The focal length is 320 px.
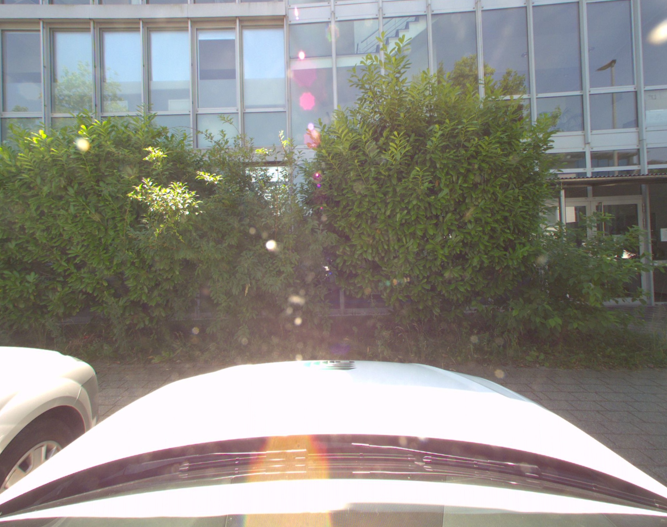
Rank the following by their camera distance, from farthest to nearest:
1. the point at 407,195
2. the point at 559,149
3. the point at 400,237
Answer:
1. the point at 559,149
2. the point at 400,237
3. the point at 407,195

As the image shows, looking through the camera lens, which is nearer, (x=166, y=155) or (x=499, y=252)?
(x=166, y=155)

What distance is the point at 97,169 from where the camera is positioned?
3.79 meters

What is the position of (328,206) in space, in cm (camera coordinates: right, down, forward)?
(-7, -81, 453)

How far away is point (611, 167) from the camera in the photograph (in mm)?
7690

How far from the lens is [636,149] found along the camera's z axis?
771 centimetres

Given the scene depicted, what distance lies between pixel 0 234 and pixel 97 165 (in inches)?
60.2

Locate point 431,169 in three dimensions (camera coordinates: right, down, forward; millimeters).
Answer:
(1160, -1099, 3771)

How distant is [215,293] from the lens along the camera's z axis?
3.92 metres

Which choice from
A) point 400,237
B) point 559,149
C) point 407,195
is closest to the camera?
point 407,195

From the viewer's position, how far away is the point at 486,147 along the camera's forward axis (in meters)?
3.81

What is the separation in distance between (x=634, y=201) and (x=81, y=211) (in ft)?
36.0

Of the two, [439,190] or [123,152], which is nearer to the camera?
[439,190]

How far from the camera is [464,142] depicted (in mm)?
3943

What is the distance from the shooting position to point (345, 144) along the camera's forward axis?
12.1 feet

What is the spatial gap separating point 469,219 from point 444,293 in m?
0.97

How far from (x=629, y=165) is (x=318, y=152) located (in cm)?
811

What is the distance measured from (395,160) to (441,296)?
81.3 inches

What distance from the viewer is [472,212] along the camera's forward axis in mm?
3782

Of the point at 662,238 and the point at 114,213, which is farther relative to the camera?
the point at 662,238

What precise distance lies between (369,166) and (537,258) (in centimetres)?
285

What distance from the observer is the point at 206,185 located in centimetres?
506

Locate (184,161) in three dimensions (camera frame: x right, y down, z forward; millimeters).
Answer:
(-2123, -1429, 4413)
